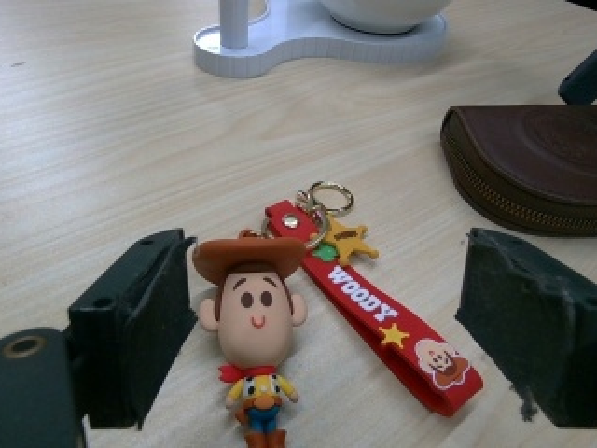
Prompt: I'd like the distance from the camera to the cowboy keychain at <256, 327>. Answer in metres. Just the number.
Response: 0.126

